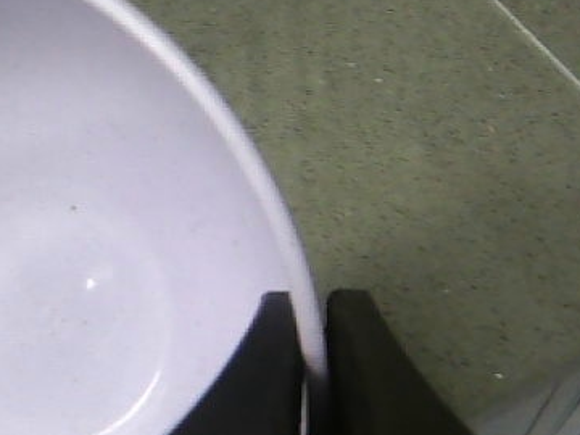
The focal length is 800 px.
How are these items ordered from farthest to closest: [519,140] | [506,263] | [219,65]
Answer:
[219,65], [519,140], [506,263]

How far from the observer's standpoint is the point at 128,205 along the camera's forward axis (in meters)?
0.165

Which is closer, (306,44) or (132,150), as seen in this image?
(132,150)

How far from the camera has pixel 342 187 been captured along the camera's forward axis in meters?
0.499

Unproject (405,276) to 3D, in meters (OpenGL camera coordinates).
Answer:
(0.066, -0.034, -0.463)

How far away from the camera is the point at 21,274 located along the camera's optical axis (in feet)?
0.566

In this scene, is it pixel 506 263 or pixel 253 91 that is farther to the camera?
pixel 253 91

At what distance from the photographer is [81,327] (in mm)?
171

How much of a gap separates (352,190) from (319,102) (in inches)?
3.03

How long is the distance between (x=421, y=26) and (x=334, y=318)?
0.498 meters

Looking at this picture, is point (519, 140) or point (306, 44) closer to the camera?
point (519, 140)

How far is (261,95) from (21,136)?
0.390m

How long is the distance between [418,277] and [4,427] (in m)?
0.318

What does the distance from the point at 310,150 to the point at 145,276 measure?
1.170 feet

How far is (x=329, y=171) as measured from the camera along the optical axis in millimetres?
507

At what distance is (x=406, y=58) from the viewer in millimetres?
557

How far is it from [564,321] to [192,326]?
13.00 inches

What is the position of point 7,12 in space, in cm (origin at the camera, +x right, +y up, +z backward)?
(-5.0, 3.6, -14.1)

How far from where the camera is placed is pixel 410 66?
552 mm

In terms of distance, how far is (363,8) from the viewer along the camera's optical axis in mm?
587

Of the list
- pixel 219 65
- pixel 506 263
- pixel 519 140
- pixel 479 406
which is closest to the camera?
pixel 479 406

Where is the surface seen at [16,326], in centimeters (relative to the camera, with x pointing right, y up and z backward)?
(-5.7, -2.2, -17.3)

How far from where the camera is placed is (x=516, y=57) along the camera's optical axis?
0.552 meters
